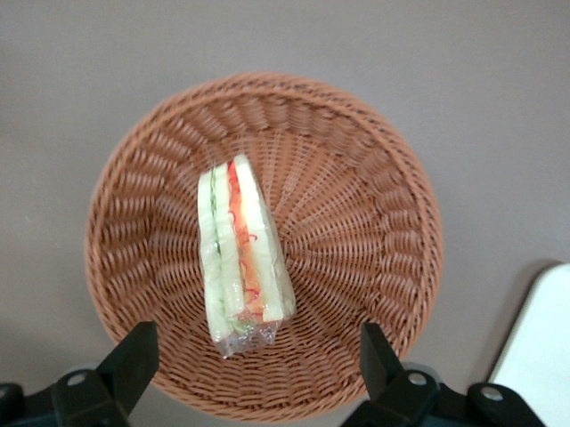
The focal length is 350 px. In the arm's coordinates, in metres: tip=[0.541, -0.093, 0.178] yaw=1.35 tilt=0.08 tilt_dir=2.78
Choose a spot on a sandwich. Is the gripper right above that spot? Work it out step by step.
Sandwich: pixel (240, 253)
Going straight down, the gripper lands at: (267, 288)
Gap right in the image ≈ -0.018 m
Gap up in the image ≈ 0.022 m
Image right, in the arm's axes = (cos(yaw), sin(yaw)) = (cos(1.35), sin(1.35)) = (0.219, 0.976)
Image up, in the arm's axes = (-sin(yaw), cos(yaw)) = (-0.976, 0.219)
Move = gap right × image right + gap up × image up = -0.018 × (0.219, 0.976) + 0.022 × (-0.976, 0.219) = (-0.025, -0.013) m
Goal = tip + move = (0.541, -0.093) + (-0.025, -0.013) = (0.516, -0.106) m
Length of the move = √((-0.025)² + (-0.013)²) = 0.028 m
Lined up (within 0.02 m)? 0.028 ≥ 0.02, so no
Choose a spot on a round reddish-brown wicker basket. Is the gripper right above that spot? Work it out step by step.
Round reddish-brown wicker basket: pixel (374, 213)
Going straight down, the gripper lands at: (267, 288)
Gap right in the image ≈ 0.096 m
Gap up in the image ≈ 0.041 m
Image right, in the arm's axes = (cos(yaw), sin(yaw)) = (cos(1.35), sin(1.35)) = (0.219, 0.976)
Image up, in the arm's axes = (-sin(yaw), cos(yaw)) = (-0.976, 0.219)
Move = gap right × image right + gap up × image up = 0.096 × (0.219, 0.976) + 0.041 × (-0.976, 0.219) = (-0.019, 0.103) m
Goal = tip + move = (0.541, -0.093) + (-0.019, 0.103) = (0.522, 0.010) m
Length of the move = √((-0.019)² + 0.103²) = 0.105 m
Lined up (within 0.02 m)? 0.105 ≥ 0.02, so no
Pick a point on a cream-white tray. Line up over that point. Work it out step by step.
Cream-white tray: pixel (541, 347)
Going straight down, the gripper lands at: (267, 288)
Gap right in the image ≈ 0.273 m
Gap up in the image ≈ -0.099 m
Image right, in the arm's axes = (cos(yaw), sin(yaw)) = (cos(1.35), sin(1.35)) = (0.219, 0.976)
Image up, in the arm's axes = (-sin(yaw), cos(yaw)) = (-0.976, 0.219)
Move = gap right × image right + gap up × image up = 0.273 × (0.219, 0.976) + (-0.099) × (-0.976, 0.219) = (0.156, 0.245) m
Goal = tip + move = (0.541, -0.093) + (0.156, 0.245) = (0.697, 0.152) m
Length of the move = √(0.156² + 0.245²) = 0.290 m
Lined up to begin with (within 0.02 m)? 0.290 ≥ 0.02, so no
